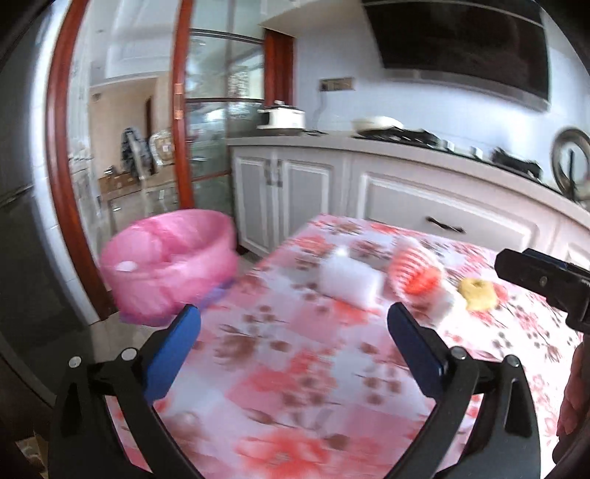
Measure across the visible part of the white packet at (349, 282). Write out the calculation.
True span ≈ 5.8 cm
Edges: (342, 300), (358, 260)
Span in pixels = sqrt((358 - 342)^2 + (300 - 260)^2) = 43 px
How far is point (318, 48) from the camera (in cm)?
112.4
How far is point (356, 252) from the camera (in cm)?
42.2
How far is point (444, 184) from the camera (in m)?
0.541
